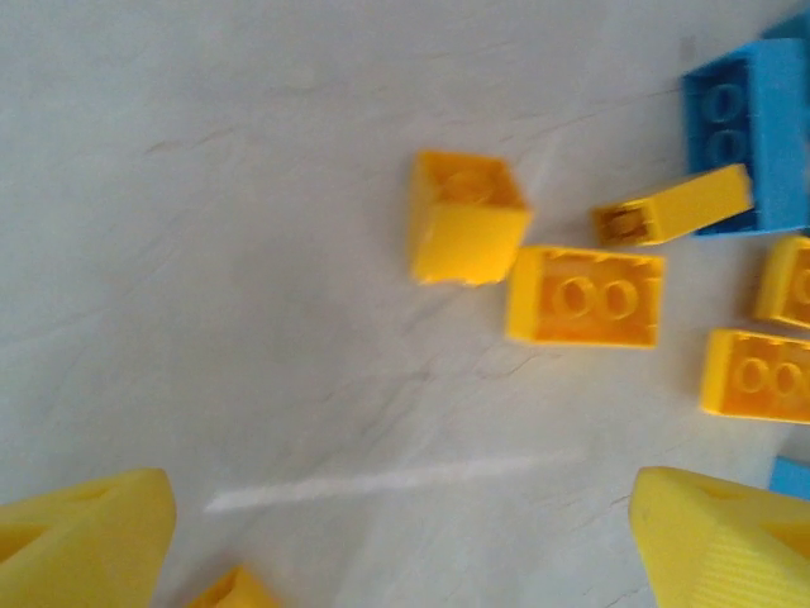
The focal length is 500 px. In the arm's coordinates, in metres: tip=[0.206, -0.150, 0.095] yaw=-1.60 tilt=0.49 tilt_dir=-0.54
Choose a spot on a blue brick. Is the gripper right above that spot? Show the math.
Blue brick: at (743, 98)
Spot straight below the gripper: (341, 403)
Error right in the picture ≈ 0.136 m
Error up in the picture ≈ 0.105 m
Picture right, in the arm's axes = (cos(yaw), sin(yaw)) = (cos(-1.60), sin(-1.60)) = (-0.029, -1.000)
Picture up, in the arm's axes = (-sin(yaw), cos(yaw)) = (1.000, -0.029)
Move = error right × picture right + error up × picture up = 0.136 × (-0.029, -1.000) + 0.105 × (1.000, -0.029) = (0.101, -0.139) m
Target = tip + move = (0.206, -0.150) + (0.101, -0.139) = (0.307, -0.289) m
Length of the move = √(0.101² + (-0.139)²) = 0.172 m
Lined up (within 0.02 m)? 0.172 ≥ 0.02, so no
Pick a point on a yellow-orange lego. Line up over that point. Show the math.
Yellow-orange lego: at (665, 214)
Spot straight below the gripper: (341, 403)
Error right in the picture ≈ 0.098 m
Error up in the picture ≈ 0.062 m
Picture right, in the arm's axes = (cos(yaw), sin(yaw)) = (cos(-1.60), sin(-1.60)) = (-0.029, -1.000)
Picture up, in the arm's axes = (-sin(yaw), cos(yaw)) = (1.000, -0.029)
Move = error right × picture right + error up × picture up = 0.098 × (-0.029, -1.000) + 0.062 × (1.000, -0.029) = (0.059, -0.100) m
Target = tip + move = (0.206, -0.150) + (0.059, -0.100) = (0.265, -0.250) m
Length of the move = √(0.059² + (-0.100)²) = 0.116 m
Lined up before moving (within 0.02 m)? 0.116 ≥ 0.02, so no
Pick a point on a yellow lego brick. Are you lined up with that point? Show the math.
Yellow lego brick: at (572, 297)
Spot straight below the gripper: (341, 403)
Error right in the picture ≈ 0.073 m
Error up in the picture ≈ 0.036 m
Picture right, in the arm's axes = (cos(yaw), sin(yaw)) = (cos(-1.60), sin(-1.60)) = (-0.029, -1.000)
Picture up, in the arm's axes = (-sin(yaw), cos(yaw)) = (1.000, -0.029)
Move = error right × picture right + error up × picture up = 0.073 × (-0.029, -1.000) + 0.036 × (1.000, -0.029) = (0.034, -0.074) m
Target = tip + move = (0.206, -0.150) + (0.034, -0.074) = (0.240, -0.224) m
Length of the move = √(0.034² + (-0.074)²) = 0.081 m
Lined up (within 0.02 m)? 0.081 ≥ 0.02, so no
